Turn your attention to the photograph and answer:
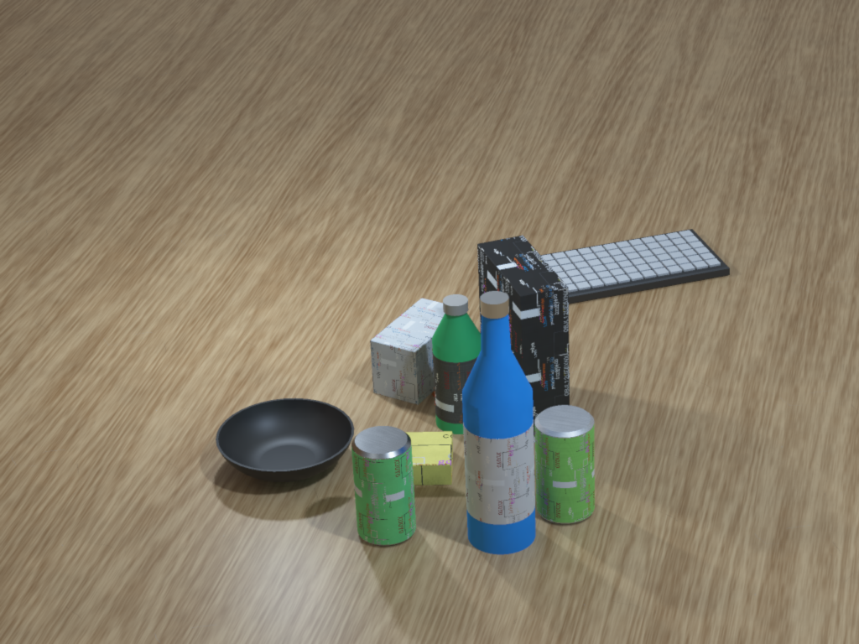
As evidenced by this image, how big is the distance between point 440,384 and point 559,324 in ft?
0.554

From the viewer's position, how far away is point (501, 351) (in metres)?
2.151

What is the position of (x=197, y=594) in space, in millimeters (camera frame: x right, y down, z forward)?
(-251, 295, 2207)

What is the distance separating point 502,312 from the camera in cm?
213.0

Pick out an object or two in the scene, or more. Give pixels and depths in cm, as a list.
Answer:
- keyboard (636, 265): 280.8 cm
- box (407, 354): 250.8 cm

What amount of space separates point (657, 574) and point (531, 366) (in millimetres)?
320

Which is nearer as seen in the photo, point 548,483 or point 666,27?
point 548,483

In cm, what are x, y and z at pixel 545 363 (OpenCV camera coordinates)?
(13.7, 4.9, 240.0)

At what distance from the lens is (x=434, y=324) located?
8.396ft

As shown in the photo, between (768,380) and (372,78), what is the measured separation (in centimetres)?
118.5

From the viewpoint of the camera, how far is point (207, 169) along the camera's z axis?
3.190 m

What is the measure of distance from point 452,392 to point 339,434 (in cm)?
14.5

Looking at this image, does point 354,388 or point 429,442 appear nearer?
point 429,442

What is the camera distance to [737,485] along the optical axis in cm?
234.7

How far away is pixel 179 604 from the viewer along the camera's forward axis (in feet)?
7.194

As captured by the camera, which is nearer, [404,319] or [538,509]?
[538,509]

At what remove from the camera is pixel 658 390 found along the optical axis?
2.543 metres

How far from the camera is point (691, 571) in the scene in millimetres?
2205
